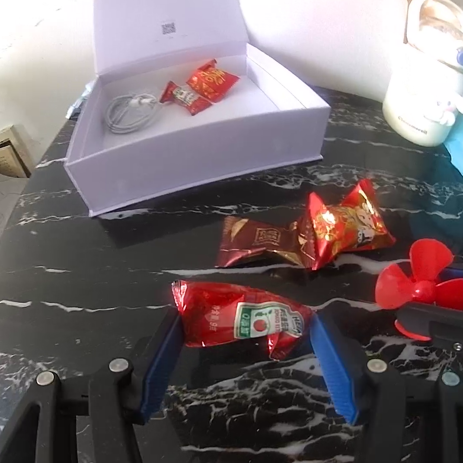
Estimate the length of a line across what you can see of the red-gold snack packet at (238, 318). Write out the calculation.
Real span ~ 2.3 cm
Opposite edges: (235, 340), (243, 286)
Apparent span = sqrt((243 - 235)**2 + (340 - 286)**2) = 55 px
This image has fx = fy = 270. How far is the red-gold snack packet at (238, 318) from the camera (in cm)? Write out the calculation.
Distance from the camera = focal length * real span / apparent span = 270 * 2.3 / 55 = 11.3 cm
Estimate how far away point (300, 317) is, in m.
0.114
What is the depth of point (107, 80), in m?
0.281
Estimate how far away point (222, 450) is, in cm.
11.6
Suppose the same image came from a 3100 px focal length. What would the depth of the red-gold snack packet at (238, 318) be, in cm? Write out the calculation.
Distance from the camera = focal length * real span / apparent span = 3100 * 2.3 / 55 = 129.6 cm
